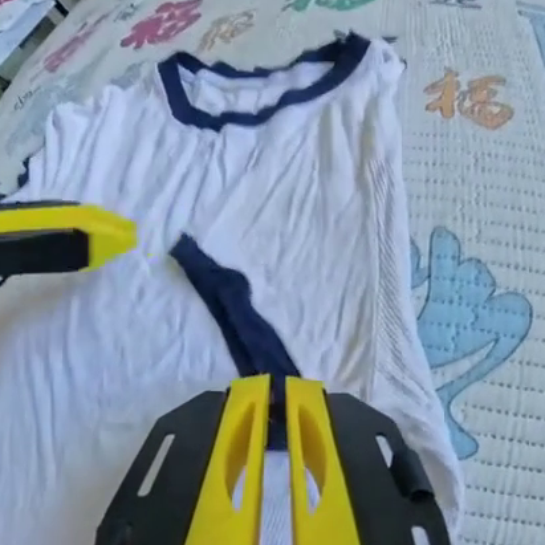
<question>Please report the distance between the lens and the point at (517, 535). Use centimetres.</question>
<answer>12.4</answer>
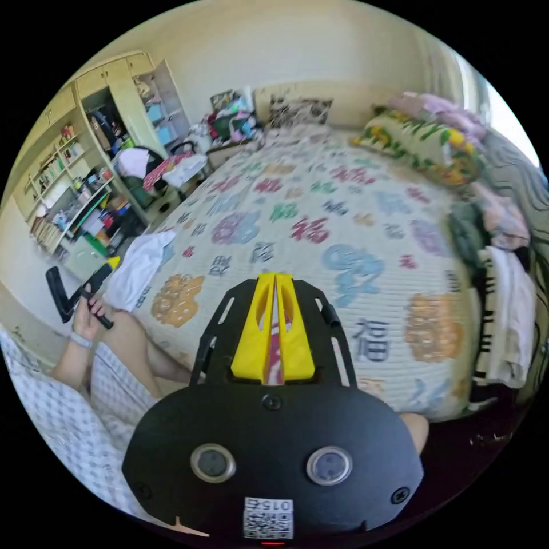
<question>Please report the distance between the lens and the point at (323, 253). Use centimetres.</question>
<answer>38.5</answer>
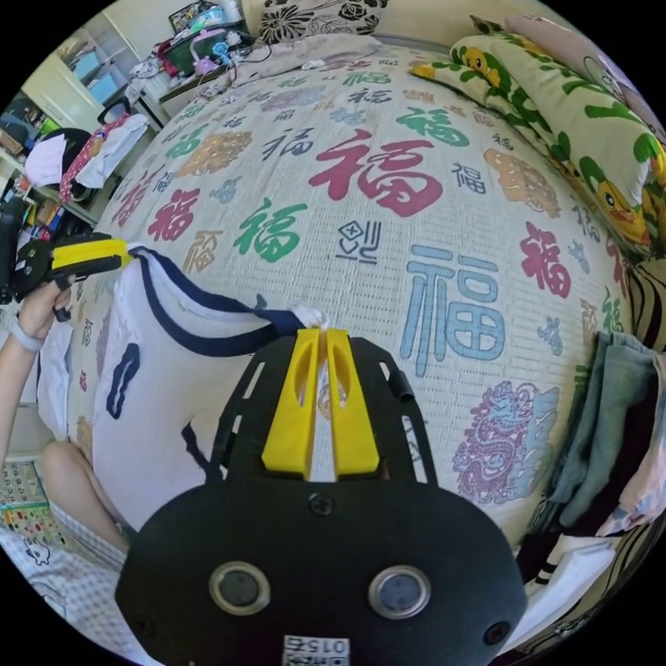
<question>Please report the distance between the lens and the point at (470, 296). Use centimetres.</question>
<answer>23.8</answer>
